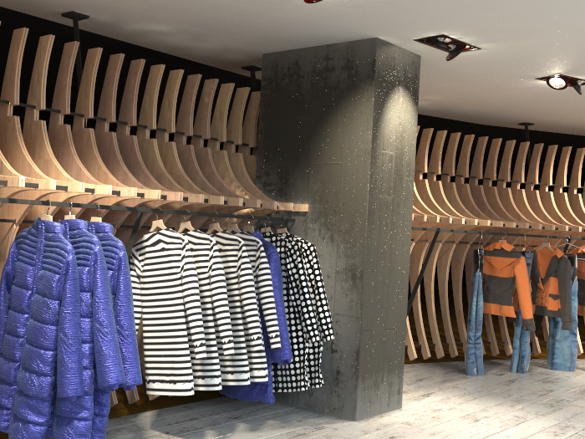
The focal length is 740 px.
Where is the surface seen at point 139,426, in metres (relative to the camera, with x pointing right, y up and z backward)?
(-1.01, -1.37, -4.88)

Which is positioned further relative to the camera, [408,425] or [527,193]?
[527,193]

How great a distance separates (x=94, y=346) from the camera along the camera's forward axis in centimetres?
416

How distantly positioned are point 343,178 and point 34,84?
88.1 inches

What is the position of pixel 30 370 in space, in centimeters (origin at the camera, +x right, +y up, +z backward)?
(-141, -81, -399)

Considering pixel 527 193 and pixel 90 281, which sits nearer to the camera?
pixel 90 281

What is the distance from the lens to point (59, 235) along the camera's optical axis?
399cm

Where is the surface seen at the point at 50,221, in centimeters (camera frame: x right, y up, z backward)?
(-132, -1, -404)

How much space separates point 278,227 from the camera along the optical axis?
5882 mm

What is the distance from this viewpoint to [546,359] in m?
8.61

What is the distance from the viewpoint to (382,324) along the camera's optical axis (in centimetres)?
555

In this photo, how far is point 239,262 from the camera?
4.90m

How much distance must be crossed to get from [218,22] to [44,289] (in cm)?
231

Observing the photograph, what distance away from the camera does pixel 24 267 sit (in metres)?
4.12

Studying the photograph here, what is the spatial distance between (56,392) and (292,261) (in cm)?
189

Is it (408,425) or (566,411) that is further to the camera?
(566,411)

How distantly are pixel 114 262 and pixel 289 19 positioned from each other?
207 cm

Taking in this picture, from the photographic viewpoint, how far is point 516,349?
765 centimetres

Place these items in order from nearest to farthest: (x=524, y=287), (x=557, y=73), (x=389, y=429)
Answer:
(x=389, y=429), (x=557, y=73), (x=524, y=287)

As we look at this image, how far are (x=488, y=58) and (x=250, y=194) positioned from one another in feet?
7.06

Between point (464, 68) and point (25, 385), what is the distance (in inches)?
167

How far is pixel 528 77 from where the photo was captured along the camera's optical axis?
21.0ft

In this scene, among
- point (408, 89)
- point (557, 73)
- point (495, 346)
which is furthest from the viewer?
point (495, 346)
